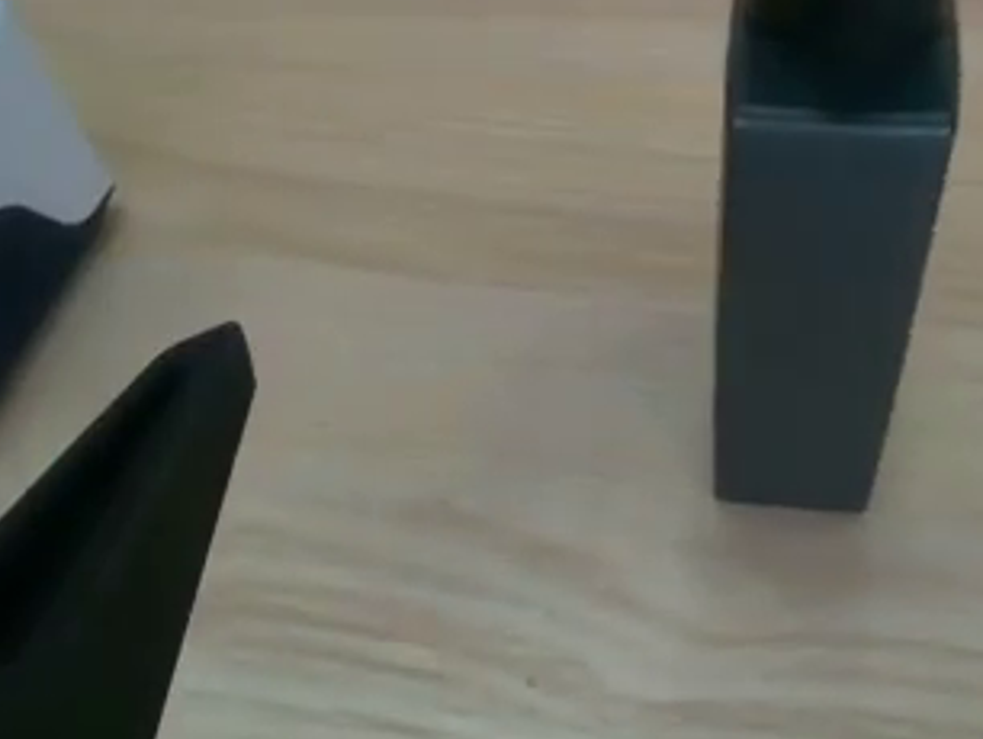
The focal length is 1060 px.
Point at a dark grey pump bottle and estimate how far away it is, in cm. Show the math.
Position in the image: (843, 239)
Edge pixels: (723, 153), (944, 169)
Apparent size = sqrt((944 - 723)**2 + (169 - 153)**2) = 222 px
True size ~ 3.3 cm
Distance = focal length * true size / apparent size = 1060 * 3.3 / 222 = 15.8 cm
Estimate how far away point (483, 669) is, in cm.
21.4
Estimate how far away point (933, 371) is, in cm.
25.6
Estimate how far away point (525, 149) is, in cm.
32.0
